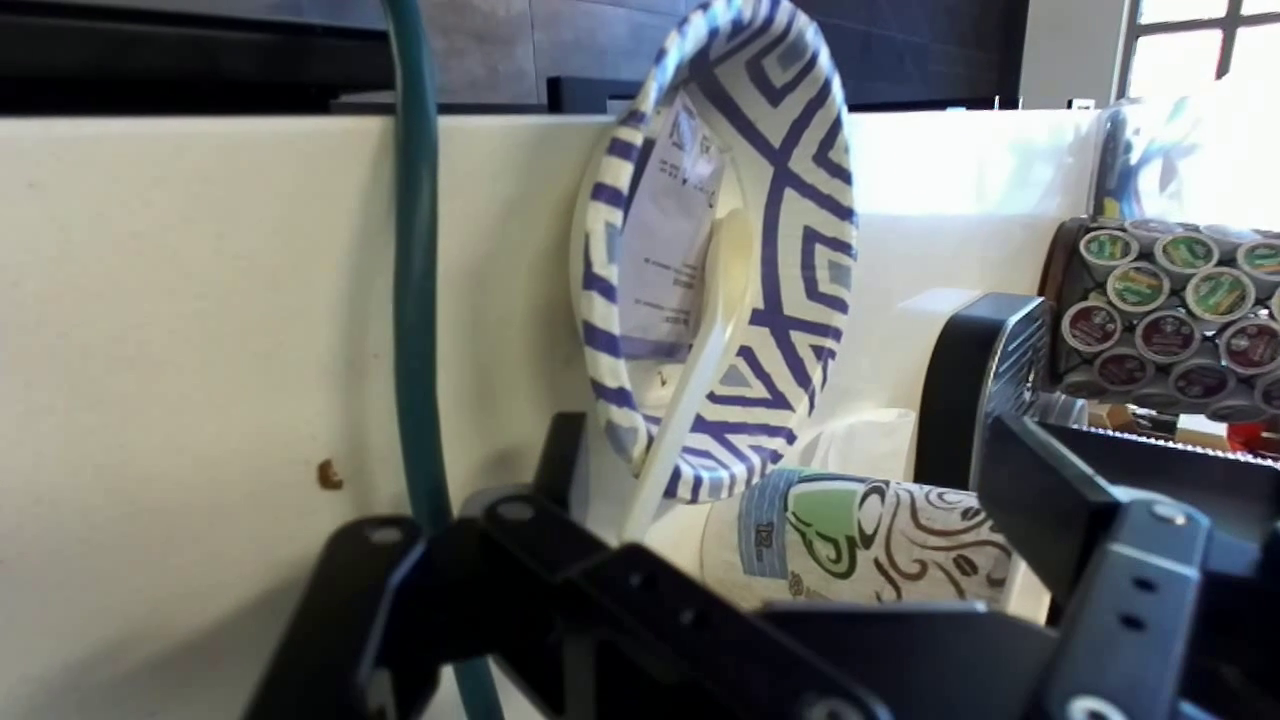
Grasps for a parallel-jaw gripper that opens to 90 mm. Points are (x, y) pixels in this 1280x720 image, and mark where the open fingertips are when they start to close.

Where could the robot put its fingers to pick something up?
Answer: [[320, 295], [447, 296]]

